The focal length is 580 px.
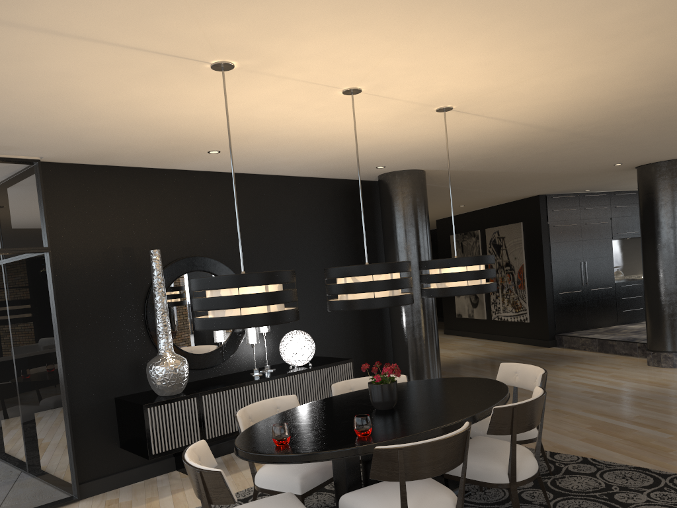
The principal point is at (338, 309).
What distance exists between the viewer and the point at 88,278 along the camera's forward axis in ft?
15.9

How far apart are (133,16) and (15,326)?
2.98 meters

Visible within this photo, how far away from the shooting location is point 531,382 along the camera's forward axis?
4.43m

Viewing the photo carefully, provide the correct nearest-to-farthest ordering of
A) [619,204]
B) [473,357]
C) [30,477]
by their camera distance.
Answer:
[30,477], [473,357], [619,204]

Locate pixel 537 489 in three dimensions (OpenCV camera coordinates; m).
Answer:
(1.38, 1.25, 4.07)

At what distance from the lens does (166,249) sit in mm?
5294

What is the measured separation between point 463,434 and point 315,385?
286 cm

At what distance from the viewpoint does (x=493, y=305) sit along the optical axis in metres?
11.9

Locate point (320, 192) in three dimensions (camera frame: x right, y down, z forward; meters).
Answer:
(-0.20, -1.31, 6.52)

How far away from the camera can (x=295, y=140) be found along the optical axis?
15.4 ft

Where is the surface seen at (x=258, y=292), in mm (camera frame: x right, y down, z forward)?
(-389, -88, 2851)

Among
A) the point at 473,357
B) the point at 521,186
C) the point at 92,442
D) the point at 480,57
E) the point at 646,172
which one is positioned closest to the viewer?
the point at 480,57

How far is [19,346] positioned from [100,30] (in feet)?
9.48

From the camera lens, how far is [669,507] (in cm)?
362

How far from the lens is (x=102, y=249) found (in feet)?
16.1

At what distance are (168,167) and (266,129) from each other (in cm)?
144

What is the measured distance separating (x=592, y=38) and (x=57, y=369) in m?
4.35

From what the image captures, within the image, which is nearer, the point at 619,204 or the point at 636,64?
the point at 636,64

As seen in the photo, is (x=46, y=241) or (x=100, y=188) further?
(x=100, y=188)

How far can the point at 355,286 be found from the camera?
336 cm

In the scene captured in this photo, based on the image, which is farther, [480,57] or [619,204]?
[619,204]

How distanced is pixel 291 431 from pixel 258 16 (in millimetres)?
2112

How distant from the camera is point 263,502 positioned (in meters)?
3.16
